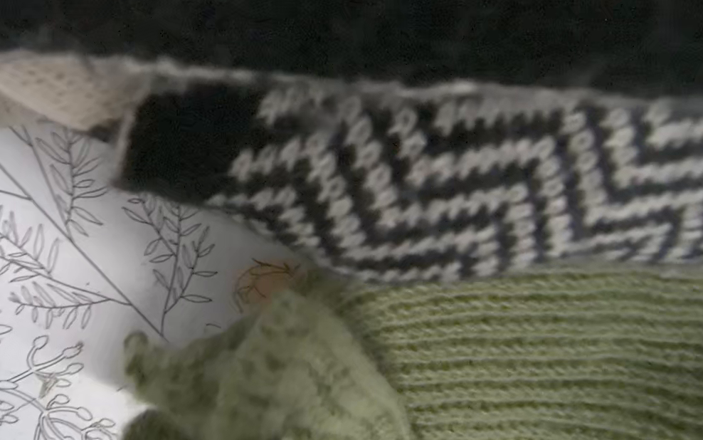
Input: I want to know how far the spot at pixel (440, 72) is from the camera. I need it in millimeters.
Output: 67
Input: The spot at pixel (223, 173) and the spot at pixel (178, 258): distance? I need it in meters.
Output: 0.069
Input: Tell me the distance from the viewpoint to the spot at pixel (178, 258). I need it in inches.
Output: 5.3
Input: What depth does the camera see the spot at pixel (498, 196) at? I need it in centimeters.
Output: 9.4
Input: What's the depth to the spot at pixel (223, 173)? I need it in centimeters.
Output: 7.4
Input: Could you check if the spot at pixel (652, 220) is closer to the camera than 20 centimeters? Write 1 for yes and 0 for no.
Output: 1
